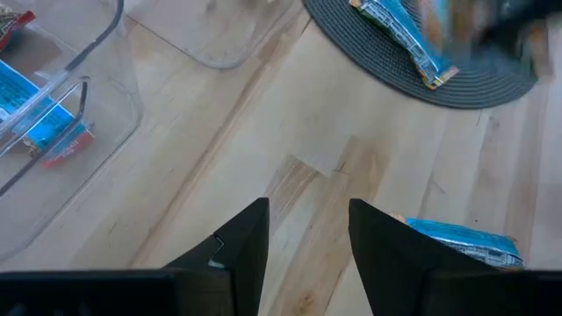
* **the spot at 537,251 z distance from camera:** 278 mm
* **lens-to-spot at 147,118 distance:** 216 mm
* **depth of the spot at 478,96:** 316 mm
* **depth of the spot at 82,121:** 202 mm
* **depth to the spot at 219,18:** 259 mm
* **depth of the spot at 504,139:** 309 mm
